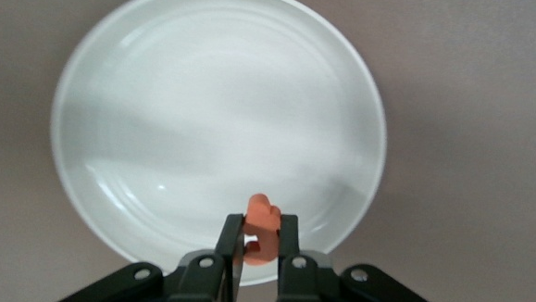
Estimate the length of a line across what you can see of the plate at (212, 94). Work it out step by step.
Real size ≈ 19.4 cm
Opposite edges: (51, 143), (380, 101)
Size in the image = sqrt((380 - 51)^2 + (143 - 101)^2) = 332 px
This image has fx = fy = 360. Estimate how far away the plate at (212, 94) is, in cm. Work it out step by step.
Distance from the camera = focal length * real size / size in the image = 360 * 19.4 / 332 = 21.0 cm
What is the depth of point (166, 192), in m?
0.243
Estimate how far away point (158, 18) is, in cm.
20.3
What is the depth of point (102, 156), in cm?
22.8
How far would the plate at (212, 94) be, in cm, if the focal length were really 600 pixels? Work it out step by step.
Distance from the camera = focal length * real size / size in the image = 600 * 19.4 / 332 = 35.1 cm
